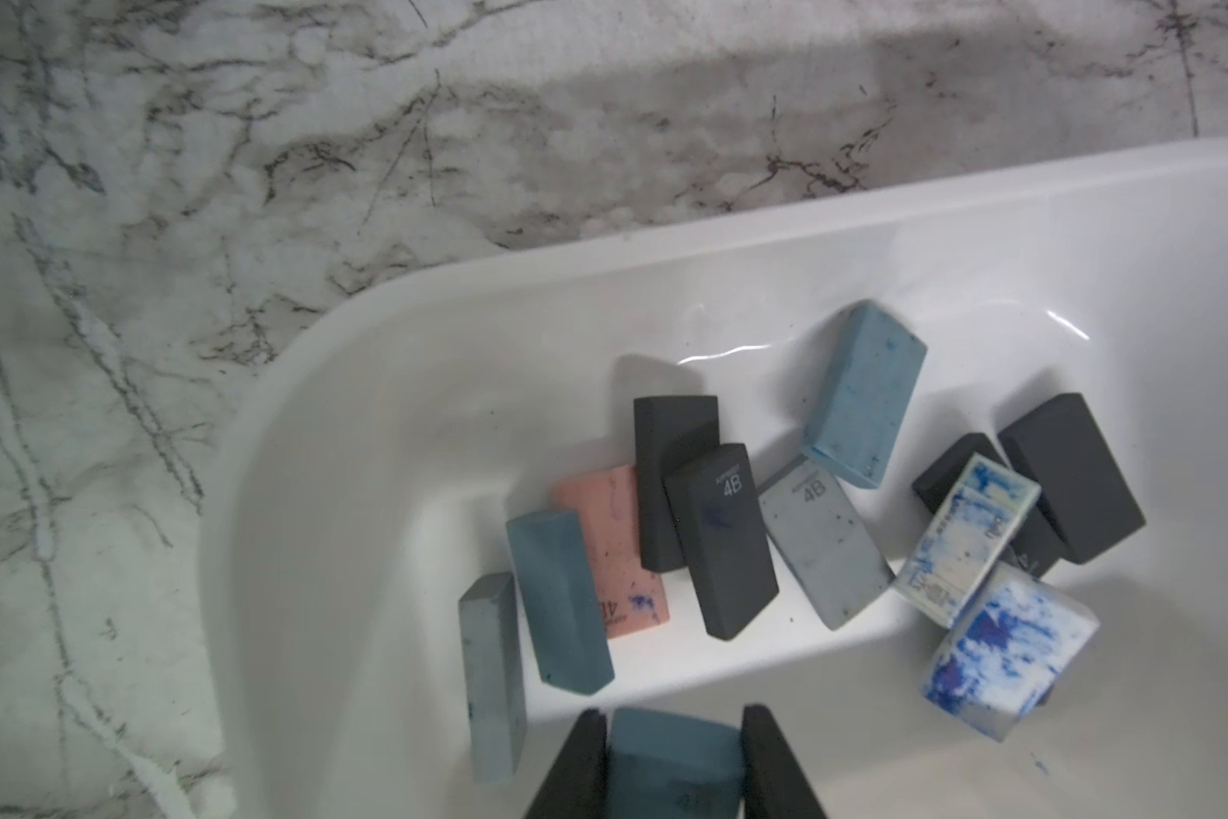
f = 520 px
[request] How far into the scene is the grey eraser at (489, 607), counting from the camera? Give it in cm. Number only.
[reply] 12.7
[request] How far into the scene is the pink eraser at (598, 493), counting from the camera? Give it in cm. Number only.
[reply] 14.1
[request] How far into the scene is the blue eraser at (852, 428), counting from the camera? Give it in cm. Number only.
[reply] 14.1
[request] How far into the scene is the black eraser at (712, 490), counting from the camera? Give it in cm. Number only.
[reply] 13.4
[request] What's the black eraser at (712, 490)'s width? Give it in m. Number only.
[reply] 0.022
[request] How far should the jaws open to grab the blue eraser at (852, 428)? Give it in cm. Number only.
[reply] 2.3
